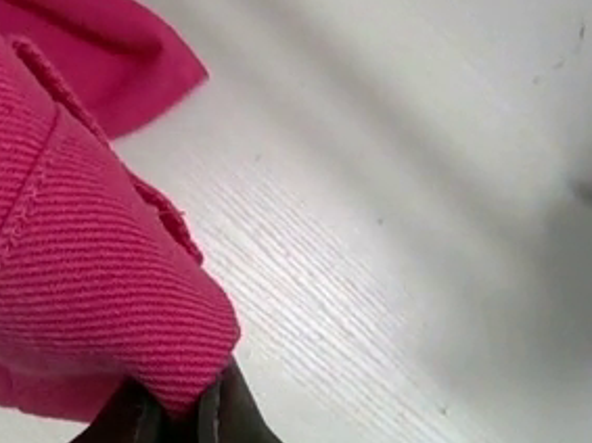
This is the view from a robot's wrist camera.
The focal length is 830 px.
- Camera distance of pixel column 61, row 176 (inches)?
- 4.9 in
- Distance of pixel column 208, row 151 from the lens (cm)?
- 50.8 cm
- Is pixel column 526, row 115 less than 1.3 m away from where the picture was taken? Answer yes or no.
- yes
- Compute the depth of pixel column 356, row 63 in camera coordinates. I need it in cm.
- 54.8 cm
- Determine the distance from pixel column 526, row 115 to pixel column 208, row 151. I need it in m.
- 0.219 m
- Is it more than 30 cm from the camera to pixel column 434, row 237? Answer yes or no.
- yes
